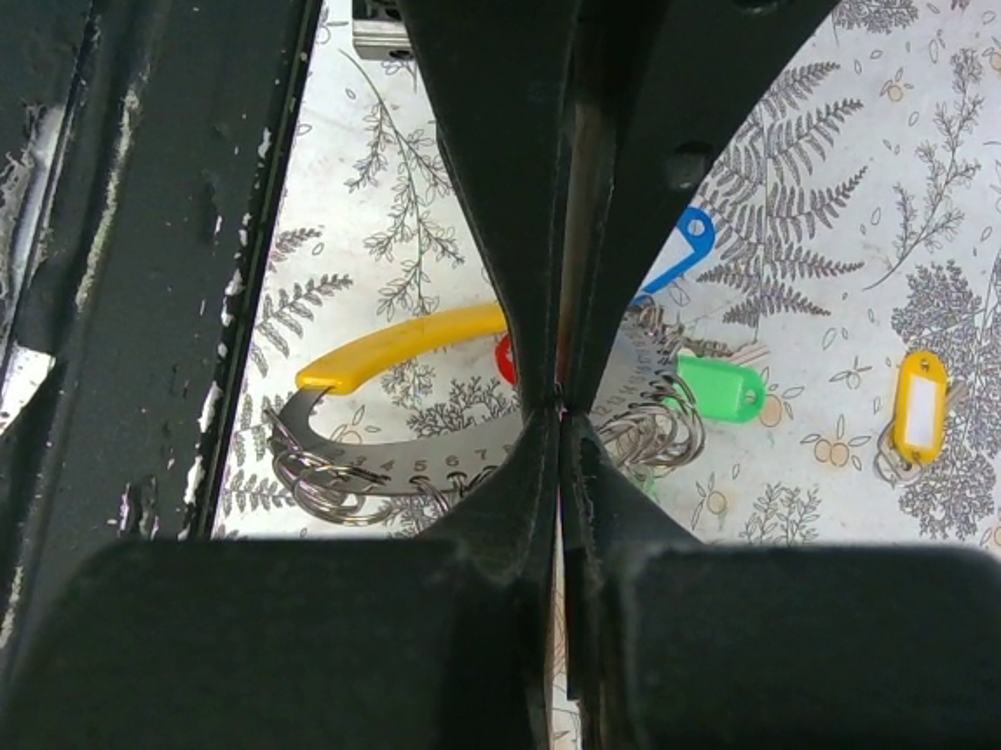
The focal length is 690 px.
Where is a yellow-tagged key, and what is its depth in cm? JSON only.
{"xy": [925, 382], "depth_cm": 29.0}
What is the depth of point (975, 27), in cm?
31.7
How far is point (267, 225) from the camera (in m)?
0.233
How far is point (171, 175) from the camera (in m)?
0.226
